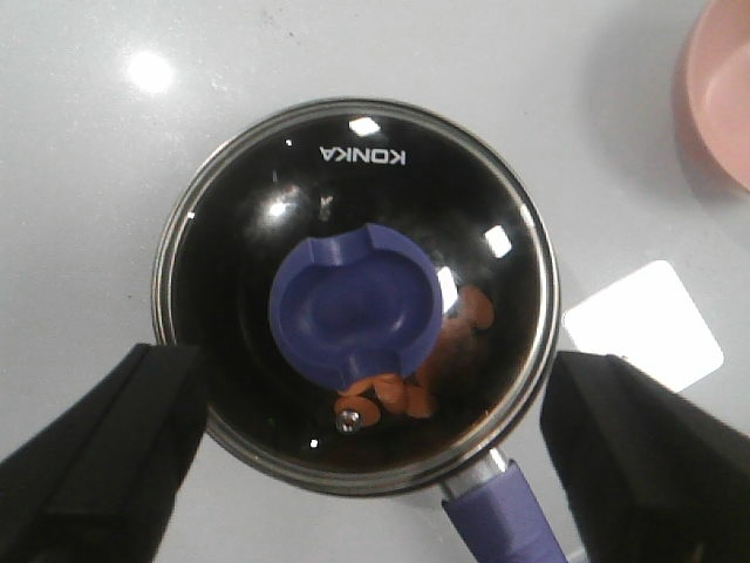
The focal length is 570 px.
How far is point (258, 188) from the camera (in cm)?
25.0
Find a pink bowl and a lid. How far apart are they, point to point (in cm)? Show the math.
Pink bowl: pixel (715, 70), depth ≈ 32.7 cm
Lid: pixel (340, 176), depth ≈ 24.6 cm
Difference across the image ≈ 21.8 cm
Depth difference = 32.7 − 24.6 = 8.1 cm
Total distance = √(difference across the image² + depth difference²) = √(21.8² + 8.1²) = 23.3 cm
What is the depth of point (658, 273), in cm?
34.0
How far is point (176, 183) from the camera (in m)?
0.34
